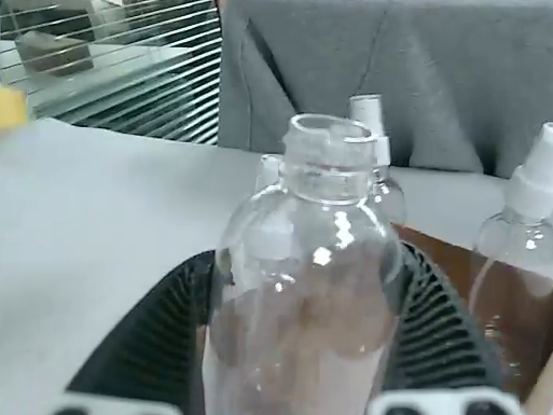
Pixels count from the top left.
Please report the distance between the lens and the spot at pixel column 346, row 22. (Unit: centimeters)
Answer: approximately 46.8 centimeters
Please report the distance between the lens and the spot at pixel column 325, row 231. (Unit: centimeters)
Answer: approximately 10.5 centimeters
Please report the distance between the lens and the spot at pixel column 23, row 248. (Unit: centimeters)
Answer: approximately 50.8 centimeters
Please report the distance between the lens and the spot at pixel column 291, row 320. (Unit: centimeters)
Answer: approximately 11.0 centimeters
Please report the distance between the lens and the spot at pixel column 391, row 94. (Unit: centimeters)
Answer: approximately 47.9 centimeters
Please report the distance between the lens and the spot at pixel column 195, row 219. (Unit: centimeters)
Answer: approximately 53.0 centimeters
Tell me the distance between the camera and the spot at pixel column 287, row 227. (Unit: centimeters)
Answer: approximately 10.7 centimeters
